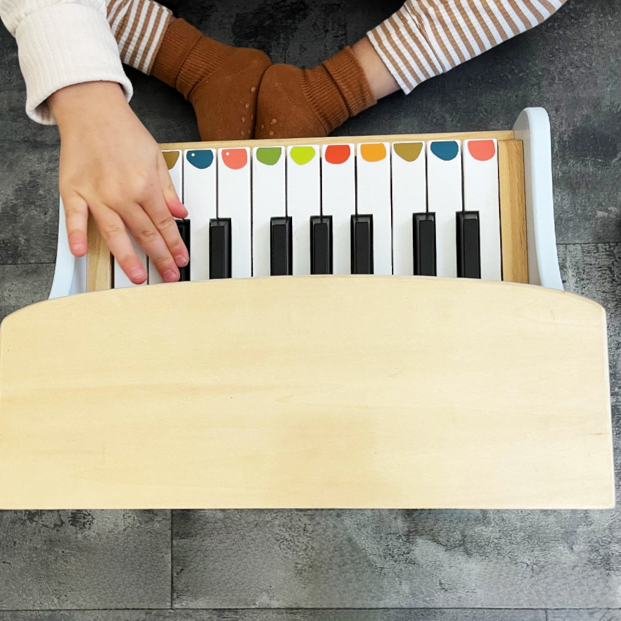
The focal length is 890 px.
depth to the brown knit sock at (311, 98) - 62.6 centimetres
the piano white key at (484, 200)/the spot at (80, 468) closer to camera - The spot at (80, 468)
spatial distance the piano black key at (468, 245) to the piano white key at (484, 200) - 2.9 centimetres
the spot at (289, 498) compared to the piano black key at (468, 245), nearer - The spot at (289, 498)
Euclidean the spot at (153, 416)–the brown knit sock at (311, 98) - 29.3 centimetres
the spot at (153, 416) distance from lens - 42.6 centimetres
